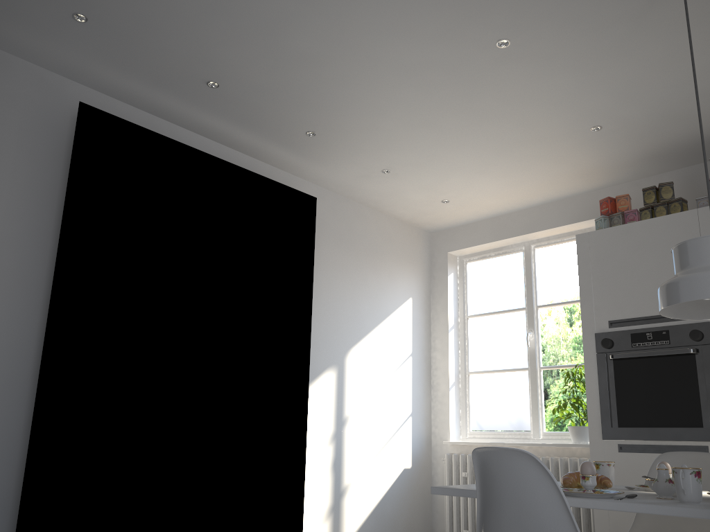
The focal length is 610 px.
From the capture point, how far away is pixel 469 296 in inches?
202

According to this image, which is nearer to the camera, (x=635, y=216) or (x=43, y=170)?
(x=43, y=170)

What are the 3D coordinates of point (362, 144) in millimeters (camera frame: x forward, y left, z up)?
(3750, -49, 889)

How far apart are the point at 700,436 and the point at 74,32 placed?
11.8ft

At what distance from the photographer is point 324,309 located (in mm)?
4227

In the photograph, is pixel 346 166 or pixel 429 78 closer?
pixel 429 78

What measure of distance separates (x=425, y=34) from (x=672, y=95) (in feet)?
4.55

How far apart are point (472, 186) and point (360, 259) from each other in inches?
38.0

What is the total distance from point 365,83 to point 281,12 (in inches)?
24.9

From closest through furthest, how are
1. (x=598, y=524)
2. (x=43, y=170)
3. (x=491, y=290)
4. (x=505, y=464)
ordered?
1. (x=505, y=464)
2. (x=43, y=170)
3. (x=598, y=524)
4. (x=491, y=290)

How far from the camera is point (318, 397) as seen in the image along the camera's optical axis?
407cm

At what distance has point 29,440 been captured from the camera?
257cm

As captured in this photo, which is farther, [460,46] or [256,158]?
[256,158]

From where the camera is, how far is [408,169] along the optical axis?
407cm

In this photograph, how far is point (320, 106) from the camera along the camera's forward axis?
131 inches

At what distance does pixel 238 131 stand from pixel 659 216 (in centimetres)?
250

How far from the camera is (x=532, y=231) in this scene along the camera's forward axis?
4.62 meters

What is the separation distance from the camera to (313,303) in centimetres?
416

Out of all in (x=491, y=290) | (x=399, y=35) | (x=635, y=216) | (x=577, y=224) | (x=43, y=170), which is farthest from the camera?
(x=491, y=290)

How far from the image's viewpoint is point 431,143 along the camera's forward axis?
12.2ft

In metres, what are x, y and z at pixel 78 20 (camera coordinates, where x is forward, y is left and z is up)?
(2.70, 1.21, 1.18)

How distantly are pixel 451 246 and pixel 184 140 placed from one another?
241cm

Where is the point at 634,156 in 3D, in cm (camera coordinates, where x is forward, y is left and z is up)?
(382, -174, 83)
